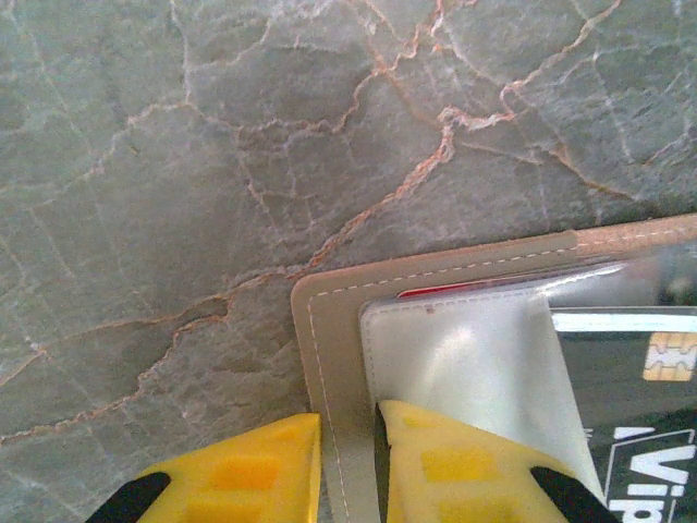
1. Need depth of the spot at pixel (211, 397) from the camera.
9.1 centimetres
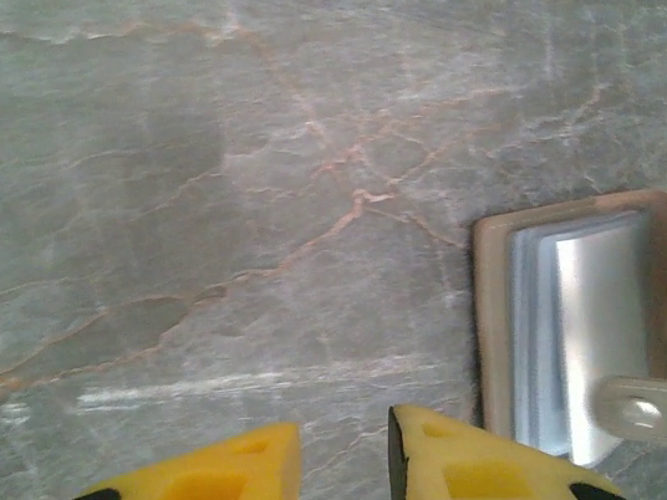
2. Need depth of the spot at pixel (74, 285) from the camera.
14.5 centimetres
